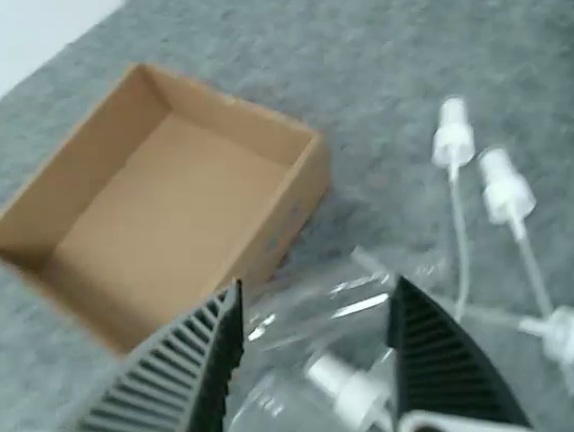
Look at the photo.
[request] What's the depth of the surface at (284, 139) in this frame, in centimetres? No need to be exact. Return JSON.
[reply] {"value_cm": 33}
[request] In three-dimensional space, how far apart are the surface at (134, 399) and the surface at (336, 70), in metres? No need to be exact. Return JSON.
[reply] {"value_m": 0.37}
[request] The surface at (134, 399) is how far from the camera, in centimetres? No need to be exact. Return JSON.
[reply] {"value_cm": 8}
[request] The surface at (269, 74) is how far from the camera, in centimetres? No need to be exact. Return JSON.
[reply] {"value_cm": 44}
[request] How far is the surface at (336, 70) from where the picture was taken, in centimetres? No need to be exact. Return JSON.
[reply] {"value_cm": 41}
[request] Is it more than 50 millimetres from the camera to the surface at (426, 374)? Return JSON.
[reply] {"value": true}
